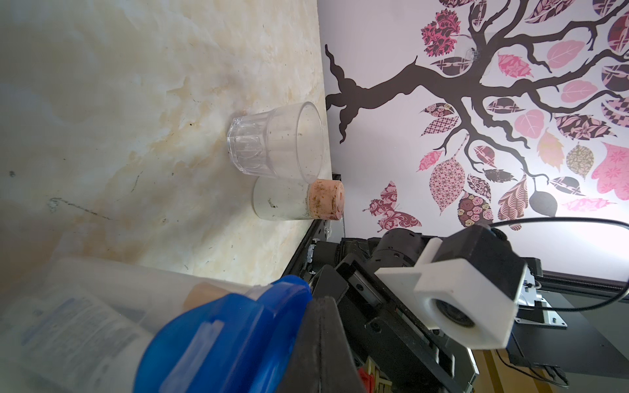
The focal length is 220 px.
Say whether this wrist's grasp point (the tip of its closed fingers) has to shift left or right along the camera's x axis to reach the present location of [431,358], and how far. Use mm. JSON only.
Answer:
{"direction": "right", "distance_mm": 79}

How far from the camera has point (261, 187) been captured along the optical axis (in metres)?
0.292

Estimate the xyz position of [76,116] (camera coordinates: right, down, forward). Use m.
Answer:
(-0.143, -0.040, 0.131)

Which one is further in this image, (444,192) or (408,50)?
(444,192)

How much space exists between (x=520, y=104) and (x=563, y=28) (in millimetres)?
145

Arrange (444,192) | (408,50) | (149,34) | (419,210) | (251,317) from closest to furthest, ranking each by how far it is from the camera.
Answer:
(251,317), (149,34), (408,50), (444,192), (419,210)

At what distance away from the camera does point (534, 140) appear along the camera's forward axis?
0.548m

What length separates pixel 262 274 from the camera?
1.084 ft

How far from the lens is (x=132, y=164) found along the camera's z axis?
0.524 ft

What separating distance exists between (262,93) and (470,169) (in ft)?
1.970

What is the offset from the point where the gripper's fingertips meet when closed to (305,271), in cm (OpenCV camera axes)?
(-2.5, 10.8, 35.3)

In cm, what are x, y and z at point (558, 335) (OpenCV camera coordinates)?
(71.0, 40.8, 64.8)

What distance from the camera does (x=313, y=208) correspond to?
0.274 m

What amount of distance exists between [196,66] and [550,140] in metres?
0.763

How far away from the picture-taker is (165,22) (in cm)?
17.9

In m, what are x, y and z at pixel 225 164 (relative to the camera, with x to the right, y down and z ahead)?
(-0.104, -0.026, 0.248)

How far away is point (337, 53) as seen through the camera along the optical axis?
2.005 feet

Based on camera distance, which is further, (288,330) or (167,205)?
(167,205)

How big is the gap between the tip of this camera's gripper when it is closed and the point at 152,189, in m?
0.161

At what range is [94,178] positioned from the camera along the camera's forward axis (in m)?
0.140

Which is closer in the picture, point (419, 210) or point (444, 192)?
point (444, 192)

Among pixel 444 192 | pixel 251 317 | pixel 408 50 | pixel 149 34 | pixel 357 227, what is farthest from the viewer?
pixel 357 227

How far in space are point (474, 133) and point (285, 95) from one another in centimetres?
51.3

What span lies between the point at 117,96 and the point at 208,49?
0.343 ft

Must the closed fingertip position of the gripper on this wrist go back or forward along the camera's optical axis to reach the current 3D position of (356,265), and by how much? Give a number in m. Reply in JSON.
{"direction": "forward", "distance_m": 0.085}

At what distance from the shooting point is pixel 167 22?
0.180m

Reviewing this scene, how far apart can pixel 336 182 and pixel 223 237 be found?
0.146 m
